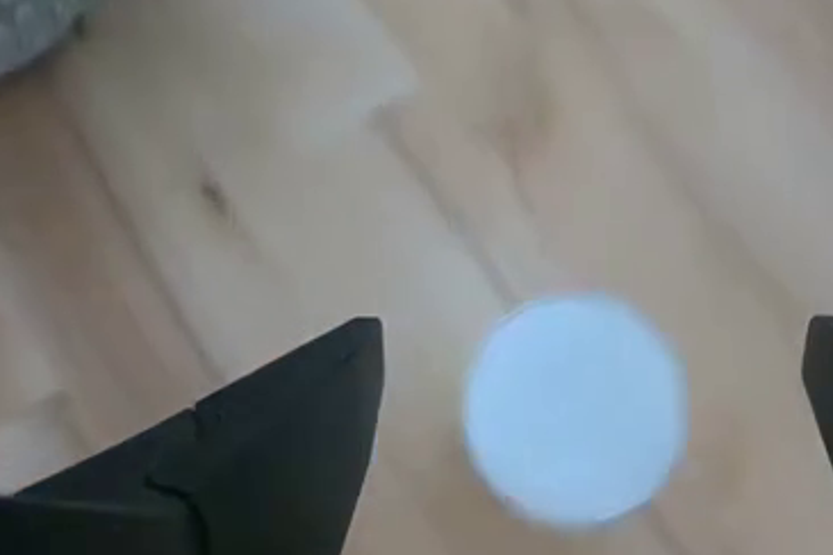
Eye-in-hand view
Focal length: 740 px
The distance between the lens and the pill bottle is 14.2 centimetres.
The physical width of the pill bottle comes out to 4.4 centimetres.
